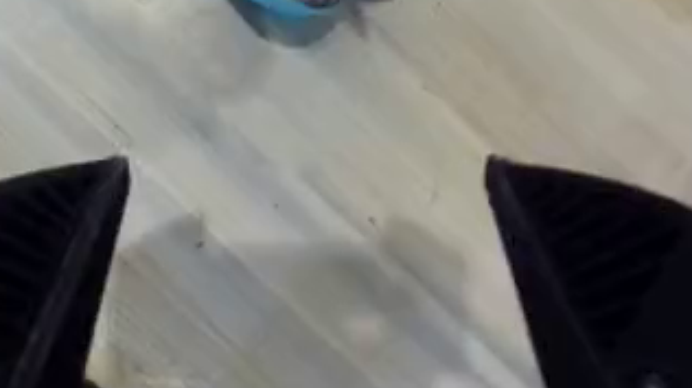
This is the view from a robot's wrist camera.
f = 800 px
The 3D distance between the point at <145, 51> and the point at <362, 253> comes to 0.165 m.
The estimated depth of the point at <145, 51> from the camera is 0.431 m.
